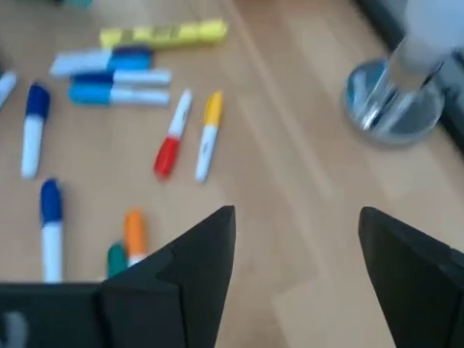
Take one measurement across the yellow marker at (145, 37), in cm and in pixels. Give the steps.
True span ≈ 12.2 cm
Opposite edges: (101, 41), (226, 31)
Span in pixels = √((226 - 101)² + (41 - 31)²) = 125 px
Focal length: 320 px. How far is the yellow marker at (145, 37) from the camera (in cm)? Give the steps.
Distance from the camera = focal length × true span / span in pixels = 320 × 12.2 / 125 = 31.2 cm
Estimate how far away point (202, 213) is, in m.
0.26
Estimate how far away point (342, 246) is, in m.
0.27
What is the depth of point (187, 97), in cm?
29.5
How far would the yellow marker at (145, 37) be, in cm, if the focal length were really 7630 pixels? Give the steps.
Distance from the camera = focal length × true span / span in pixels = 7630 × 12.2 / 125 = 744.7 cm
